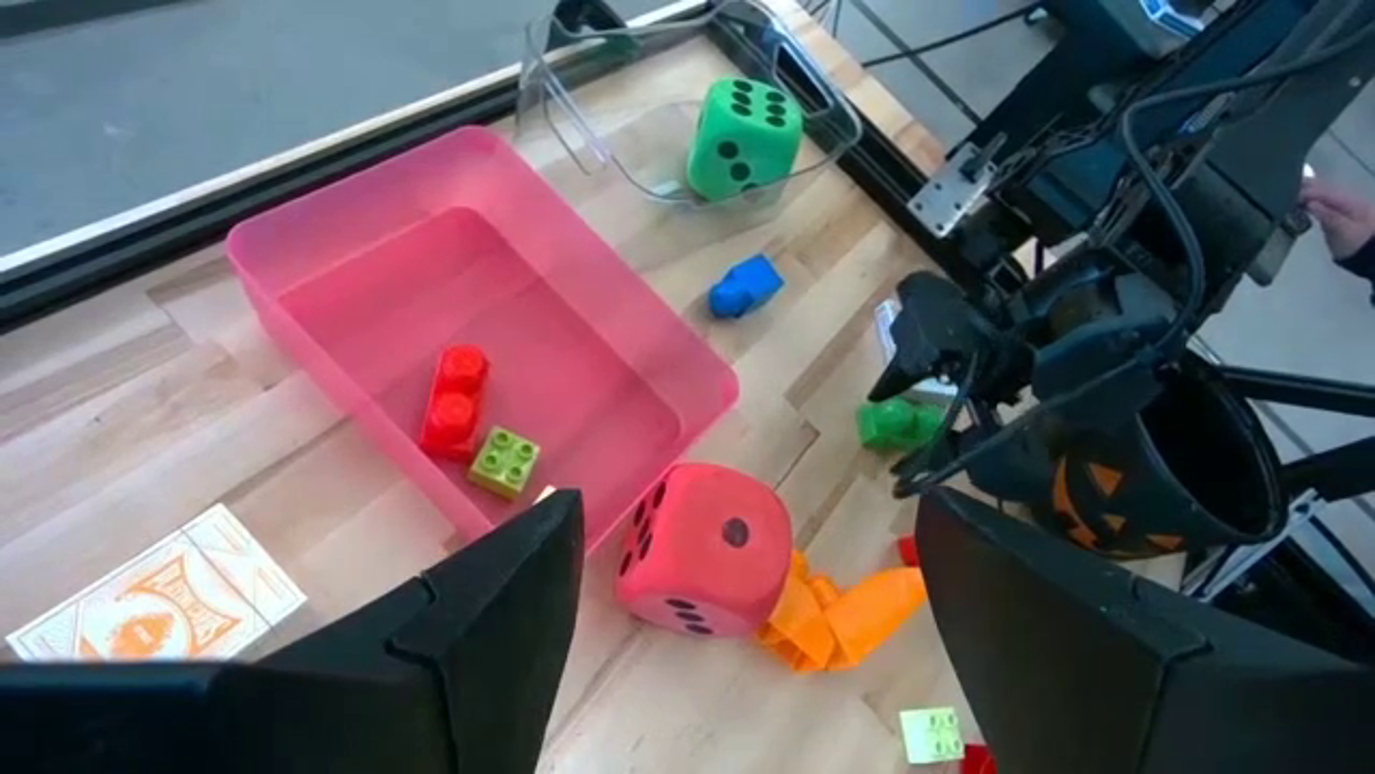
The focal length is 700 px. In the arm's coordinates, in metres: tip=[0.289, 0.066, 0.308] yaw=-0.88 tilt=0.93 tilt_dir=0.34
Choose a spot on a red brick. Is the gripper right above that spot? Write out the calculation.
Red brick: at (454, 403)
Going straight down, the gripper lands at: (463, 699)
Gap right in the image ≈ -0.034 m
Gap up in the image ≈ 0.154 m
Image right, in the arm's axes = (cos(yaw), sin(yaw)) = (cos(-0.88), sin(-0.88)) = (0.637, -0.771)
Image up, in the arm's axes = (-sin(yaw), cos(yaw)) = (0.771, 0.637)
Move = gap right × image right + gap up × image up = -0.034 × (0.637, -0.771) + 0.154 × (0.771, 0.637) = (0.097, 0.124) m
Target = tip + move = (0.289, 0.066) + (0.097, 0.124) = (0.386, 0.190) m
Length of the move = √(0.097² + 0.124²) = 0.157 m
Lined up (within 0.02 m)? 0.157 ≥ 0.02, so no
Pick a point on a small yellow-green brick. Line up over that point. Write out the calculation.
Small yellow-green brick: at (510, 456)
Going straight down, the gripper lands at: (463, 699)
Gap right in the image ≈ 0.004 m
Gap up in the image ≈ 0.133 m
Image right, in the arm's axes = (cos(yaw), sin(yaw)) = (cos(-0.88), sin(-0.88)) = (0.637, -0.771)
Image up, in the arm's axes = (-sin(yaw), cos(yaw)) = (0.771, 0.637)
Move = gap right × image right + gap up × image up = 0.004 × (0.637, -0.771) + 0.133 × (0.771, 0.637) = (0.105, 0.082) m
Target = tip + move = (0.289, 0.066) + (0.105, 0.082) = (0.394, 0.148) m
Length of the move = √(0.105² + 0.082²) = 0.133 m
Lined up already (within 0.02 m)? 0.133 ≥ 0.02, so no
